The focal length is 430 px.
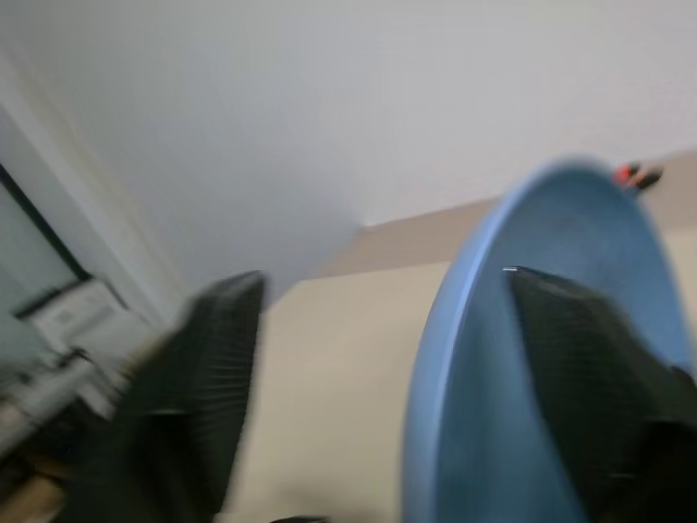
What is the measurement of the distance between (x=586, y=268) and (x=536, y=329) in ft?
0.310

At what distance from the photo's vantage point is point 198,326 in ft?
0.233

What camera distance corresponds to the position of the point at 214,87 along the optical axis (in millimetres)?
866

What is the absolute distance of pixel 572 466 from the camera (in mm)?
74

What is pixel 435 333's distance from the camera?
9.3 centimetres

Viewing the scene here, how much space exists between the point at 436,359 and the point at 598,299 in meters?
0.033

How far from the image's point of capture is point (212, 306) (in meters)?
0.076

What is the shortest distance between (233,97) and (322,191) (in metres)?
0.256

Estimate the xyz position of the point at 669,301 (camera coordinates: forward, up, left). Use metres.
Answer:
(0.179, -0.017, -0.138)

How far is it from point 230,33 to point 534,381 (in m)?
0.861

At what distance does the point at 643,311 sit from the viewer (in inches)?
6.99

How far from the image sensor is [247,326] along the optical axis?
8.5 centimetres

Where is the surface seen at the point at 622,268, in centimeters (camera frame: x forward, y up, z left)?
(17.5, -0.3, -11.5)

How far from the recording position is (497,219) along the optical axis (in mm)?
105

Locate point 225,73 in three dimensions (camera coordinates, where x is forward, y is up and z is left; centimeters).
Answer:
(83.2, 36.4, 22.7)

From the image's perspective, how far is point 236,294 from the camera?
8.2cm

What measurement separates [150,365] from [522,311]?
0.073 meters

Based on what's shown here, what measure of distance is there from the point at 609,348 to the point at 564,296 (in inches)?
0.52
